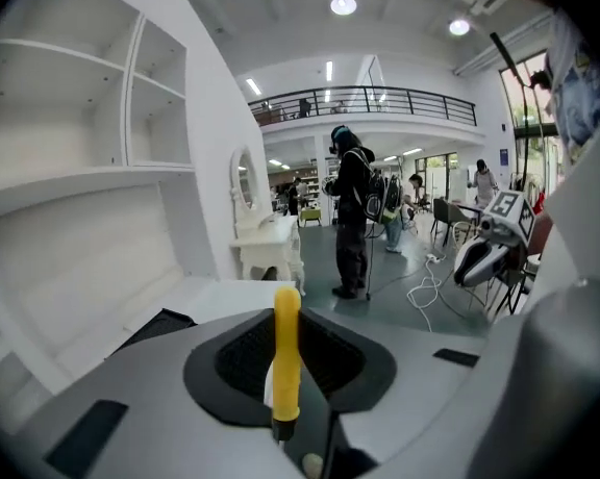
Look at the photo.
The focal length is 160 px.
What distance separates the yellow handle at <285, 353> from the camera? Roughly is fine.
Somewhere near 10cm.

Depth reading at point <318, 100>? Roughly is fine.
343cm from the camera.

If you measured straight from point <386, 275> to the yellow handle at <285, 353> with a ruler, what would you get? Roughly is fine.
Roughly 215cm in a straight line.

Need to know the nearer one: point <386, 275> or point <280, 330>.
Looks like point <280, 330>.

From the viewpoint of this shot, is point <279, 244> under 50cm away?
No

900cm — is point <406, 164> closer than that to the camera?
Yes

